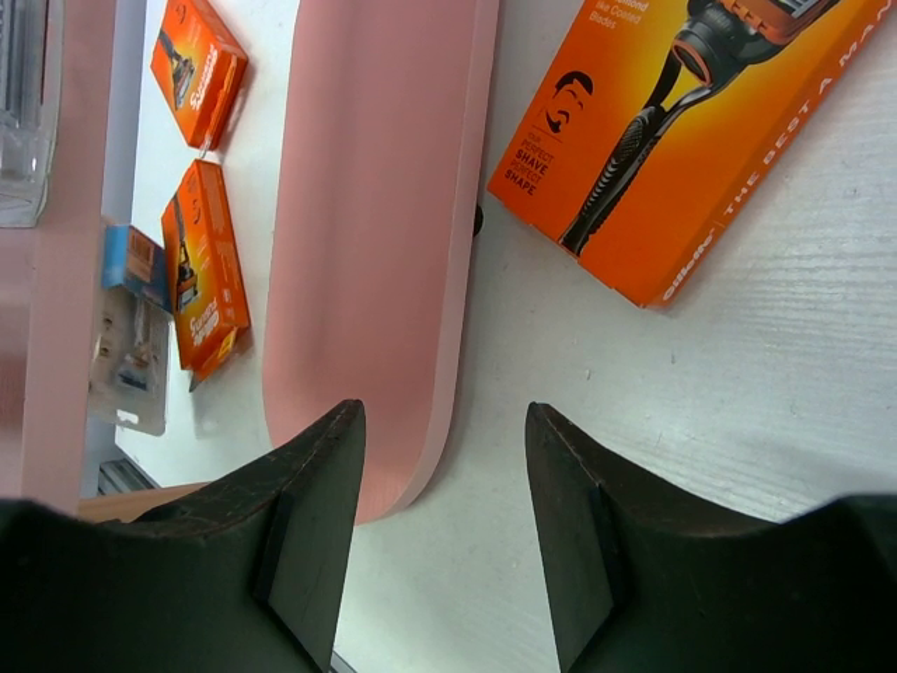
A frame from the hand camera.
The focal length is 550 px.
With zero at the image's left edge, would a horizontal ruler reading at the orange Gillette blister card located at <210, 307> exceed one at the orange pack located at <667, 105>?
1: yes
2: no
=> 2: no
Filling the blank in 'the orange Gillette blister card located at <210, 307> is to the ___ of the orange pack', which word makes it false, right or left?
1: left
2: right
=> 2: right
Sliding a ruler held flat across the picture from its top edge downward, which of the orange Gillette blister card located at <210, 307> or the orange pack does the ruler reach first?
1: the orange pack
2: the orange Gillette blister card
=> 1: the orange pack
